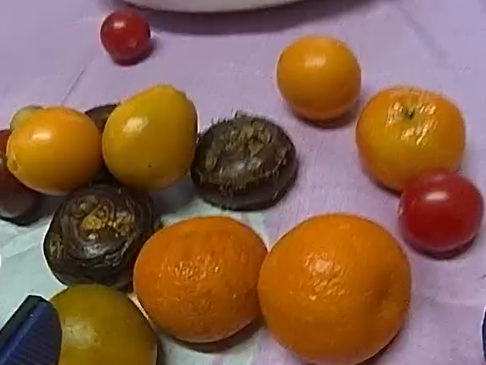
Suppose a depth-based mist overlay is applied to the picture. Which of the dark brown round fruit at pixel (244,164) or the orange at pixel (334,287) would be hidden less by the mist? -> The orange
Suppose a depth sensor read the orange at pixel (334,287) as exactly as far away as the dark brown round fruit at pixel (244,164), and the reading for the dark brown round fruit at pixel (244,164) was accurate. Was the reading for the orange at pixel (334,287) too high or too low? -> Too high
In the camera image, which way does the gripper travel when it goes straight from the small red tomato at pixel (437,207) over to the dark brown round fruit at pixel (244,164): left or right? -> Left
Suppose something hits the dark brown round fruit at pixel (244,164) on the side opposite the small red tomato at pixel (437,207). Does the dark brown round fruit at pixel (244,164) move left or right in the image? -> Right
